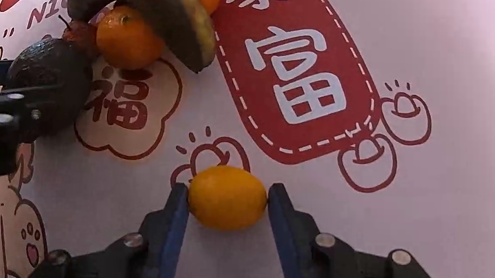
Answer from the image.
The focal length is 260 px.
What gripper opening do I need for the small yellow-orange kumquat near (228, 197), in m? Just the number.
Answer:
0.035
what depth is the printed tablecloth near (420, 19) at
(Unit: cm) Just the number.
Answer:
17.0
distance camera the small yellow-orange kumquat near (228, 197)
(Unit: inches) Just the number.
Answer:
4.2
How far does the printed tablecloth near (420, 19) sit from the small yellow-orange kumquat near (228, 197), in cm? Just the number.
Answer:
21.5
